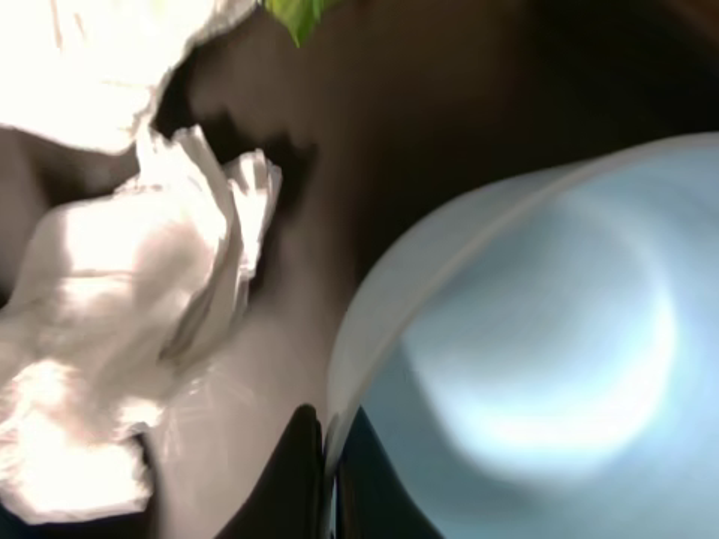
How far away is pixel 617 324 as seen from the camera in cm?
14.0

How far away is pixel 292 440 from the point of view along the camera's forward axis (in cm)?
8.1

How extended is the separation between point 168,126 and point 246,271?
4.4 centimetres

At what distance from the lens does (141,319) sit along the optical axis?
0.115 meters

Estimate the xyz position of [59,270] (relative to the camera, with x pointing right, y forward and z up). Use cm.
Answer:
(-7.5, 11.4, 0.0)

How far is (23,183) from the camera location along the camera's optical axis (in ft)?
0.410

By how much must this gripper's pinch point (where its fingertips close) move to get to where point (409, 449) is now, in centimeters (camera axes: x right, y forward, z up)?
(2.2, 3.9, -1.5)

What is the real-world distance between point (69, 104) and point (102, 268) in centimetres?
3.9

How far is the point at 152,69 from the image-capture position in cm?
10.4

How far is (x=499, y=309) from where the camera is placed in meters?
0.135

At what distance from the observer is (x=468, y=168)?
0.134 metres

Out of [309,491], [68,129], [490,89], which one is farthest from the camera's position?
[490,89]

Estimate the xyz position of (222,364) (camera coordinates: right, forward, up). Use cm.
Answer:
(-4.0, 14.0, -2.8)

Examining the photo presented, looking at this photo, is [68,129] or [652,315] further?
[652,315]

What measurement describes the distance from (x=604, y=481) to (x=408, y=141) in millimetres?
110

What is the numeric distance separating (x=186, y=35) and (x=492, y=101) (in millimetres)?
78

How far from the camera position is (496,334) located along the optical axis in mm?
136

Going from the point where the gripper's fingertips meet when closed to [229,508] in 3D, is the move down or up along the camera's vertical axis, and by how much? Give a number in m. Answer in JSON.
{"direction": "down", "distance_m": 0.041}

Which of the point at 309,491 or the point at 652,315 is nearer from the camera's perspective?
the point at 309,491

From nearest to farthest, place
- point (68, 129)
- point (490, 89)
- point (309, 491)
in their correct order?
1. point (309, 491)
2. point (68, 129)
3. point (490, 89)

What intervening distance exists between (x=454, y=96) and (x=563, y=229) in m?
0.045

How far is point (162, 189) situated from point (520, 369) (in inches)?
4.23

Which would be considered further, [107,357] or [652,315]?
[652,315]

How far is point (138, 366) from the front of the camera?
11.5cm

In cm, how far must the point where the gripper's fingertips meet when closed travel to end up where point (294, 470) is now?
2.6

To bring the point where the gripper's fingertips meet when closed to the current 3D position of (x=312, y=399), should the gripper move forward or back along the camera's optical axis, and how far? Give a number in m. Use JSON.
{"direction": "forward", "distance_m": 0.050}

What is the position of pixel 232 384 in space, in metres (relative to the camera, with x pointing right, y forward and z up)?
(-0.038, 0.141, -0.034)
